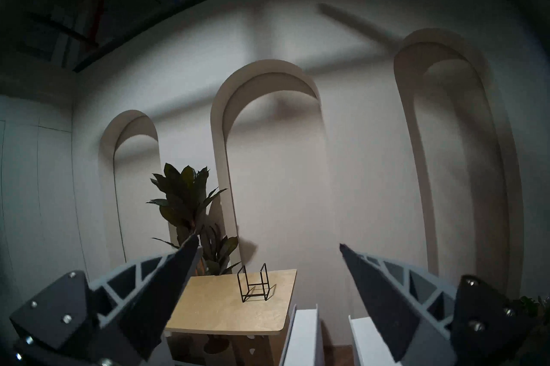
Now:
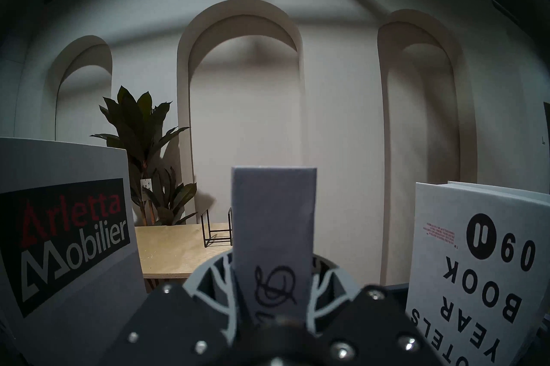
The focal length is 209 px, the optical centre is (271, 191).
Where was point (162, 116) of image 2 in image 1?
[204, 180]
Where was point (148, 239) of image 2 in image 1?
[198, 292]
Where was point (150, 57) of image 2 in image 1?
[188, 128]
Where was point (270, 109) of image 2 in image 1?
[298, 158]
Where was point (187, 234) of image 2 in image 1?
[229, 287]
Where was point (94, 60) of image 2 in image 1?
[142, 129]
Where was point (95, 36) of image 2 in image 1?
[137, 110]
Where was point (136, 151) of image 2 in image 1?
[185, 214]
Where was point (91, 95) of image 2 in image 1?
[143, 161]
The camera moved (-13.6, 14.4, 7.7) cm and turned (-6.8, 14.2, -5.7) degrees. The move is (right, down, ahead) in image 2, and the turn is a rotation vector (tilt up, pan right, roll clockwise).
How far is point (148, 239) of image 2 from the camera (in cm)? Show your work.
Match in image 1: (198, 292)
Lens distortion: too large to triangulate
Estimated depth ~ 97.8 cm
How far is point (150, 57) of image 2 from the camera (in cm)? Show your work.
Match in image 1: (188, 128)
Lens distortion: too large to triangulate
Estimated depth ~ 121.4 cm
